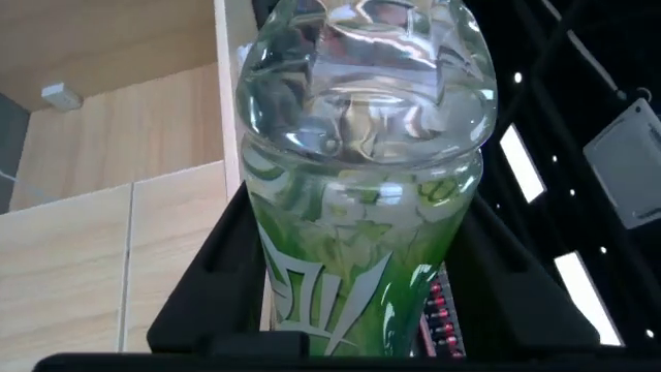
The camera's distance to the spot at (125, 163) comes out to forty-six inches.
The z-distance from the camera to the spot at (210, 72) is fifty-one inches.
The depth of the spot at (56, 141) is fifty inches.
The spot at (133, 194) appears at a camera distance of sixteen inches.
From the look of it, the spot at (45, 45) is forty-three inches from the camera.
